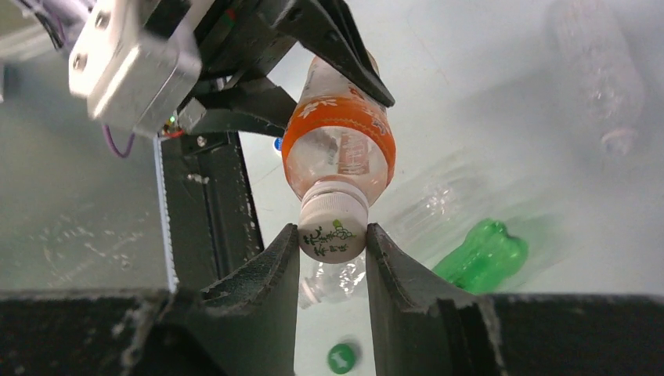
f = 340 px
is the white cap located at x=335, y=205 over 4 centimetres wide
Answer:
No
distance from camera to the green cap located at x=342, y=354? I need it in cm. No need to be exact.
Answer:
~37 centimetres
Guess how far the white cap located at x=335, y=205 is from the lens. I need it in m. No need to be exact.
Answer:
~0.13 metres
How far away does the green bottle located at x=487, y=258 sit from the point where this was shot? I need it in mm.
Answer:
~338 millimetres
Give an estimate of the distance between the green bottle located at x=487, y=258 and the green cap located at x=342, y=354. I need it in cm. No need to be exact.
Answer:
~19 centimetres
